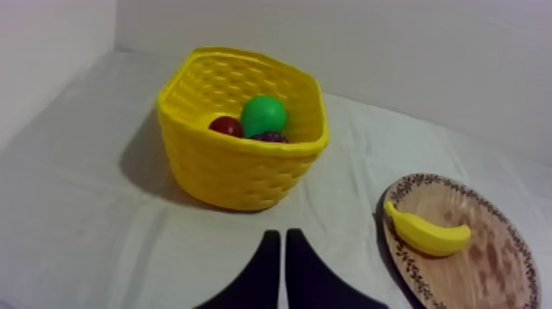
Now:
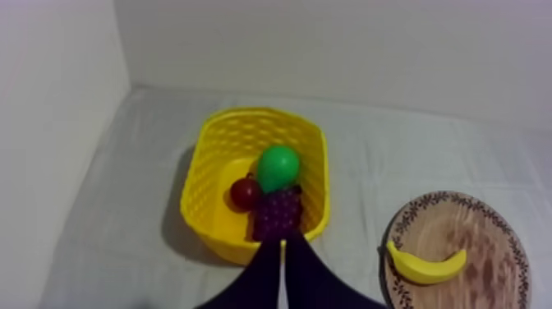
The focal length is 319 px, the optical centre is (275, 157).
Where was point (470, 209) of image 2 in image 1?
[463, 195]
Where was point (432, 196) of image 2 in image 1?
[424, 176]
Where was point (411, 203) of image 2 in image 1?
[405, 178]
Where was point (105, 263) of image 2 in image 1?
[43, 186]
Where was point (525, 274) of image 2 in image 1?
[529, 261]
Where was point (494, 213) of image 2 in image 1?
[487, 202]
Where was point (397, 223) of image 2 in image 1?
[391, 192]
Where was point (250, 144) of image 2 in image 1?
[234, 96]
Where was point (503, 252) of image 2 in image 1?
[503, 239]
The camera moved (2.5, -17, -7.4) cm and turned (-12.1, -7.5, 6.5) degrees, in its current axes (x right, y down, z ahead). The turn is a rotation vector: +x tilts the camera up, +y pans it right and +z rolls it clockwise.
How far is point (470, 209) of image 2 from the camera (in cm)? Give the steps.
In image 1: (463, 195)
Lens distortion: too large to triangulate
Estimated depth ≈ 51.4 cm
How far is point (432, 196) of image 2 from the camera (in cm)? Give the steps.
In image 1: (424, 176)
Lens distortion: too large to triangulate
Estimated depth ≈ 52.7 cm
